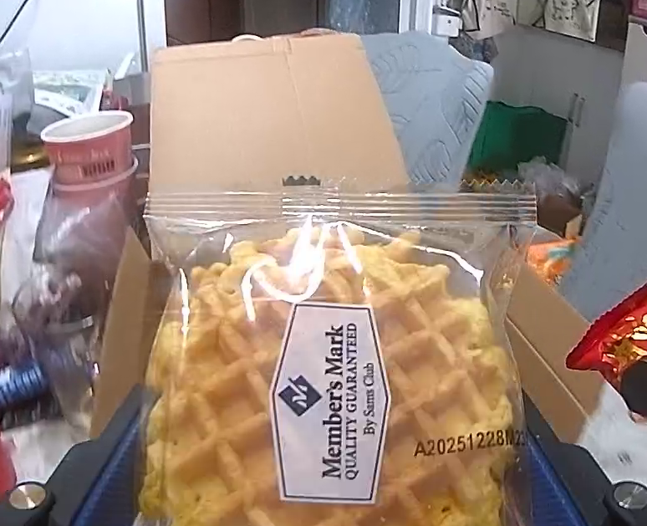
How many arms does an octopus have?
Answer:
An octopus has eight arms.
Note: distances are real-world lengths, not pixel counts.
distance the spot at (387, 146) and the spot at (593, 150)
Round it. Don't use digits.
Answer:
Six feet.
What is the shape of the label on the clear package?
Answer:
An elongated hexagon
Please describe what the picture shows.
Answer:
A packaged waffle in a clear wrapper is held up in front of an open cardboard box, with stacked paper cups and assorted clutter in the background.
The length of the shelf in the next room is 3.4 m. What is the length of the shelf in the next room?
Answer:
The shelf in the next room is 3.4 m long.
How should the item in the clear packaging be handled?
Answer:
Grip gently to avoid crushing it
